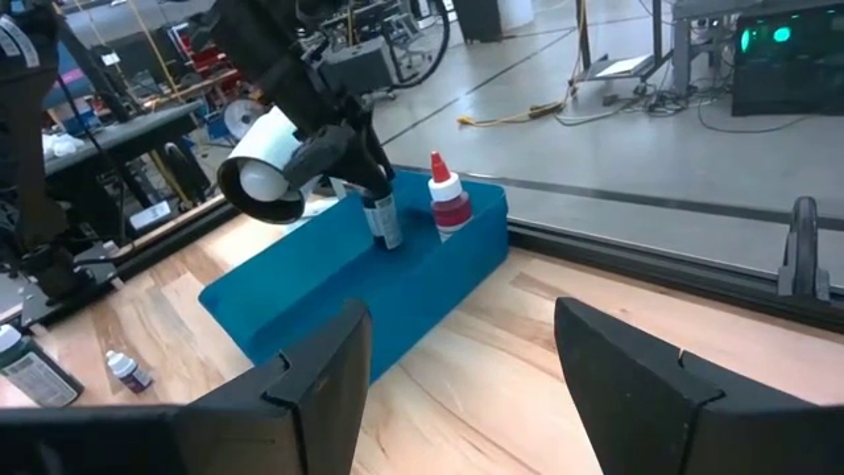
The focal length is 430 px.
If the tiny bottle seen at <133, 376> were pushed directly toward the centre of the photo, which way would it move in the image, left or right? Answer in JSON.
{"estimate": "right"}
If this photo were mirrored left to right, would the tiny bottle seen at <133, 376> end up on the right half? Answer in JSON.
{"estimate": "yes"}
